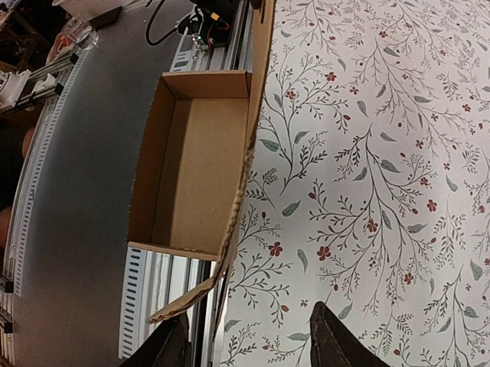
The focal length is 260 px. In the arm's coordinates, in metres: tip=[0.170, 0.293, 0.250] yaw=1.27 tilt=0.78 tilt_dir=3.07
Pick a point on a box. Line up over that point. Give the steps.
Box: at (197, 143)
Going straight down, the gripper lands at: (290, 281)
Offset right in the image ≈ -0.081 m
Offset up in the image ≈ 0.148 m
Image right, in the arm's axes = (cos(yaw), sin(yaw)) = (cos(1.27), sin(1.27)) = (0.296, 0.955)
Image up, in the arm's axes = (-sin(yaw), cos(yaw)) = (-0.955, 0.296)
Move = offset right × image right + offset up × image up = -0.081 × (0.296, 0.955) + 0.148 × (-0.955, 0.296) = (-0.165, -0.034) m
Target = tip + move = (0.170, 0.293) + (-0.165, -0.034) = (0.005, 0.259) m
Length of the move = √((-0.165)² + (-0.034)²) = 0.168 m
Already lined up (within 0.02 m)? 0.168 ≥ 0.02, so no
